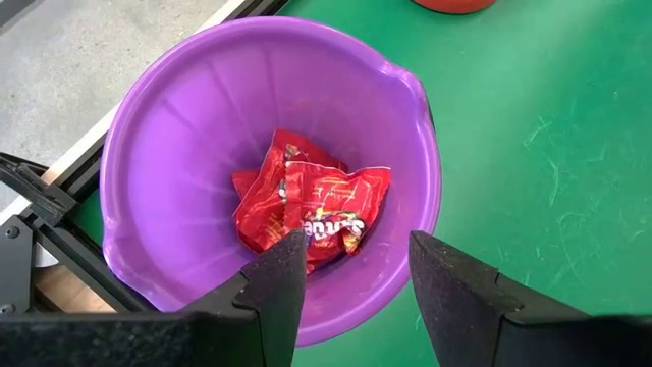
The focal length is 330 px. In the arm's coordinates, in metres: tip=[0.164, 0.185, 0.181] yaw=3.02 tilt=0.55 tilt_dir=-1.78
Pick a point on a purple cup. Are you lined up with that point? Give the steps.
Purple cup: pixel (266, 74)
Going straight down, the gripper lands at: (335, 249)
Gap right in the picture ≈ -0.045 m
Gap up in the picture ≈ 0.106 m
Picture right, in the arm's axes = (cos(yaw), sin(yaw)) = (cos(3.02), sin(3.02)) = (-0.993, 0.121)
Picture up, in the arm's axes = (-sin(yaw), cos(yaw)) = (-0.121, -0.993)
Move = gap right · picture right + gap up · picture up = -0.045 · (-0.993, 0.121) + 0.106 · (-0.121, -0.993) = (0.032, -0.111) m
Goal = tip + move = (0.164, 0.185) + (0.032, -0.111) = (0.196, 0.074) m
Distance to move = √(0.032² + (-0.111)²) = 0.116 m
Lined up (within 0.02 m)? 0.116 ≥ 0.02, so no
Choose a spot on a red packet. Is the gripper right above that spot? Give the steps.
Red packet: pixel (333, 198)
Going straight down, the gripper lands at: (335, 249)
Gap right in the picture ≈ -0.001 m
Gap up in the picture ≈ 0.034 m
Picture right, in the arm's axes = (cos(yaw), sin(yaw)) = (cos(3.02), sin(3.02)) = (-0.993, 0.121)
Picture up, in the arm's axes = (-sin(yaw), cos(yaw)) = (-0.121, -0.993)
Move = gap right · picture right + gap up · picture up = -0.001 · (-0.993, 0.121) + 0.034 · (-0.121, -0.993) = (-0.003, -0.034) m
Goal = tip + move = (0.164, 0.185) + (-0.003, -0.034) = (0.161, 0.151) m
Distance to move = √((-0.003)² + (-0.034)²) = 0.034 m
Lined up (within 0.02 m)? 0.034 ≥ 0.02, so no
